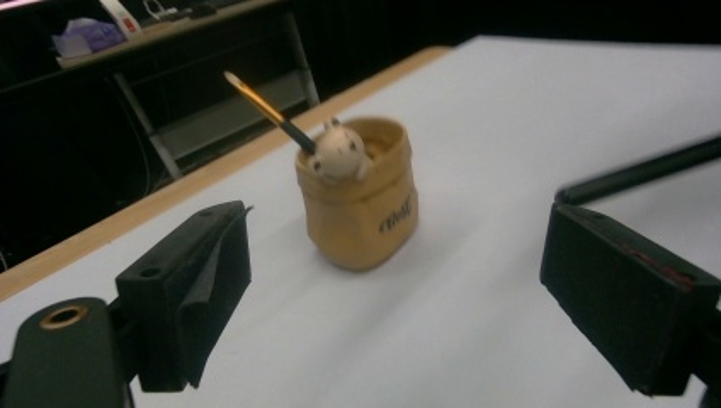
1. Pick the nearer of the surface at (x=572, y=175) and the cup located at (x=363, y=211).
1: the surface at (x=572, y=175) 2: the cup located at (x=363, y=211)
2
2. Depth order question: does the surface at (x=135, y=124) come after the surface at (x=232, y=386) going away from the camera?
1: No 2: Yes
2
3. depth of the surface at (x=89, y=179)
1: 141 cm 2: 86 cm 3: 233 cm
1
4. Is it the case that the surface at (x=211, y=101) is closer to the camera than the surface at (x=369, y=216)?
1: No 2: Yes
1
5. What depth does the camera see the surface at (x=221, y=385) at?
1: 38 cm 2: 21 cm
2
